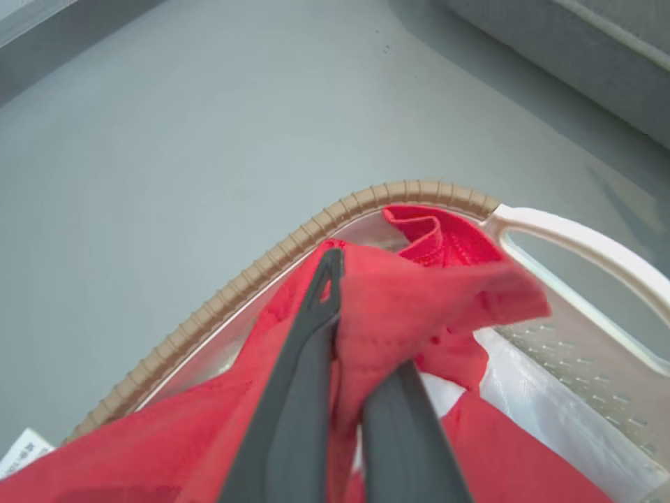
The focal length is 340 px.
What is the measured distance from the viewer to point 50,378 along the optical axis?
0.918 ft

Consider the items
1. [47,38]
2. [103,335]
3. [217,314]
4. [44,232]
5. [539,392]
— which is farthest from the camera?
[47,38]

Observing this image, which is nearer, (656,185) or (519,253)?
(519,253)

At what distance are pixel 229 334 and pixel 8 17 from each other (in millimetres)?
414

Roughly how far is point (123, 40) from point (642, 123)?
0.569 m

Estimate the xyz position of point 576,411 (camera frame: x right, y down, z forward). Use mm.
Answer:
(142, 93, 197)

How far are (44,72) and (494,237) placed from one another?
514mm

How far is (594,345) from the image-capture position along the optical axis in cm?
17.0

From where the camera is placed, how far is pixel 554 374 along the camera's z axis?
0.207 m

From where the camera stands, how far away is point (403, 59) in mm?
386

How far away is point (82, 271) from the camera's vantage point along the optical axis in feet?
1.009

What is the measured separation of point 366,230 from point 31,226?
0.346 m

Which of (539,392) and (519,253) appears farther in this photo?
(539,392)

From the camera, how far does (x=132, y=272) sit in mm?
307

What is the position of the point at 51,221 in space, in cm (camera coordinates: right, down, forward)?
(-27.5, -2.9, 32.2)

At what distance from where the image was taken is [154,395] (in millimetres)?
144

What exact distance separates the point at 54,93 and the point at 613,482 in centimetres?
59.3

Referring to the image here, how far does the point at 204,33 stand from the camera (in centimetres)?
39.6

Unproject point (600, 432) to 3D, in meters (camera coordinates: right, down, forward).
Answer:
(0.149, 0.101, 0.187)

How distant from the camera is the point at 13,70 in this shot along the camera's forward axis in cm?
36.7

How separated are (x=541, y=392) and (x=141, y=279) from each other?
321 mm

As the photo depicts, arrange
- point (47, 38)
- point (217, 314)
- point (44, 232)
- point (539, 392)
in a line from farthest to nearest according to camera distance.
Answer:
1. point (47, 38)
2. point (44, 232)
3. point (539, 392)
4. point (217, 314)

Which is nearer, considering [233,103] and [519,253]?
[519,253]
